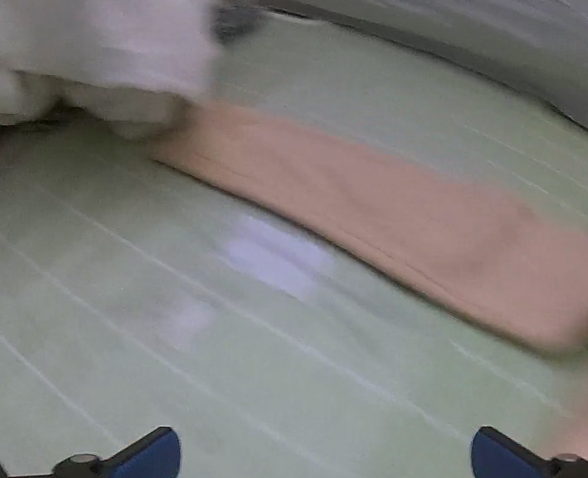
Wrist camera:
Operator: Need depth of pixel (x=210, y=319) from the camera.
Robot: Around 24.7 cm
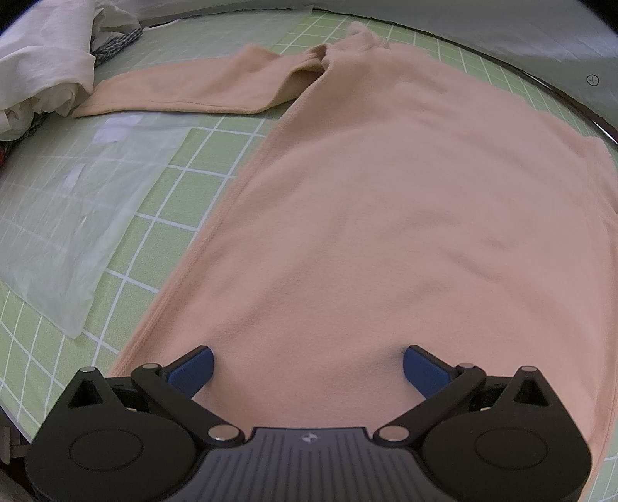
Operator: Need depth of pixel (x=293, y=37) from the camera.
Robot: Around 28.1 cm
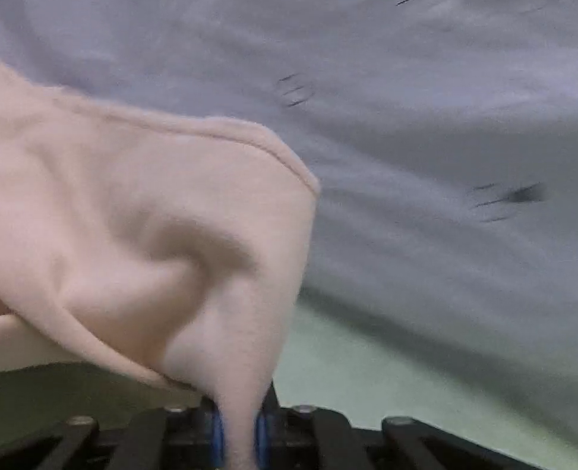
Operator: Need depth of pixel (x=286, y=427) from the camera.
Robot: Around 9.4 cm
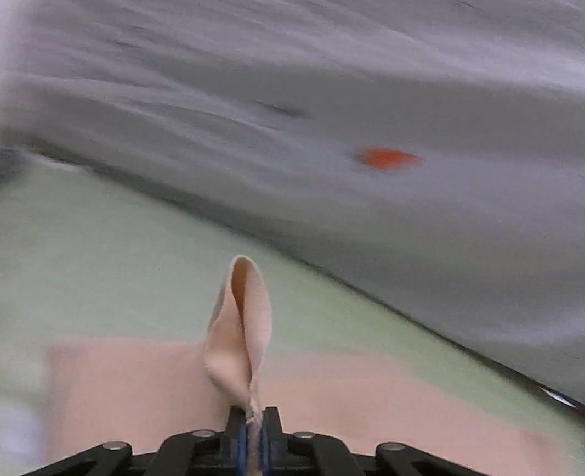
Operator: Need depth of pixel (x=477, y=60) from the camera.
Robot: Around 40.9 cm
